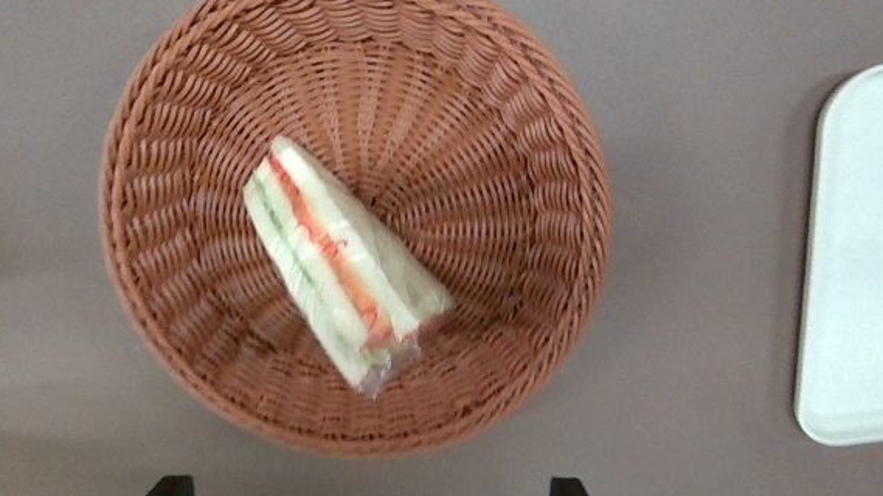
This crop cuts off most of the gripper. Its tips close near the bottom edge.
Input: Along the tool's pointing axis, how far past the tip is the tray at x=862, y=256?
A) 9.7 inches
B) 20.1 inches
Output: A
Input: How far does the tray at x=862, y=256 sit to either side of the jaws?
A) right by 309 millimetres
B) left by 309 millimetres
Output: A
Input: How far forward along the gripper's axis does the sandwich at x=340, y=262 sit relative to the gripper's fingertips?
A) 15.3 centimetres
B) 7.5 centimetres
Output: A
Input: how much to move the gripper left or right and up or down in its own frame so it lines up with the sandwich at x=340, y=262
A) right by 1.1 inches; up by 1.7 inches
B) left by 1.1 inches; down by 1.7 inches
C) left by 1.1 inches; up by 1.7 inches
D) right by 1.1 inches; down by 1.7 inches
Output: C
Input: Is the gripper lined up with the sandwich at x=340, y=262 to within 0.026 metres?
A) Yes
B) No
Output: B
